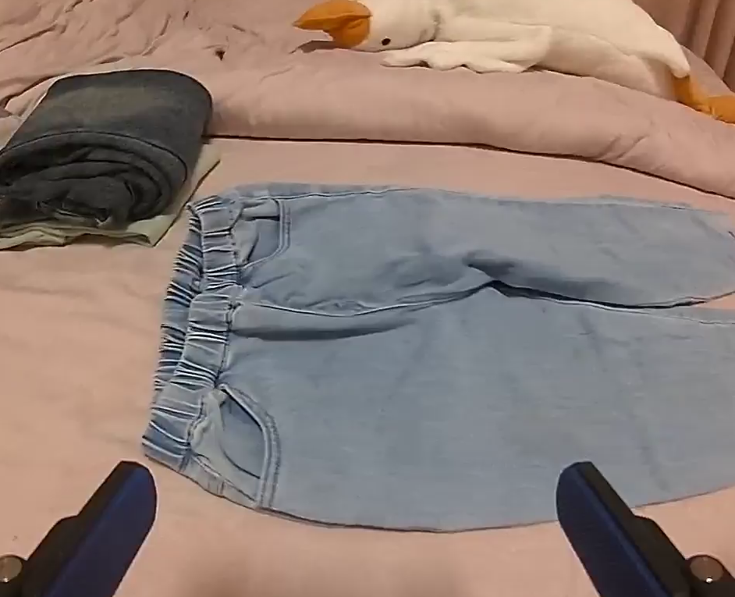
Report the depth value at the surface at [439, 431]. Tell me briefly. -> Estimated at 0.280 meters.
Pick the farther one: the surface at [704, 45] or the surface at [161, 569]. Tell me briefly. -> The surface at [704, 45], I'd say.
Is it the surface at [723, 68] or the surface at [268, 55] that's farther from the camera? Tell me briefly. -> The more distant is the surface at [723, 68].
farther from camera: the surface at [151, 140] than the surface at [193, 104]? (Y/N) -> N
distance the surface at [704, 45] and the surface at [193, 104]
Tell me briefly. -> It comes to 1.492 meters.
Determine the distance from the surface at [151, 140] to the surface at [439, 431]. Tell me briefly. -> Estimated: 0.358 meters.
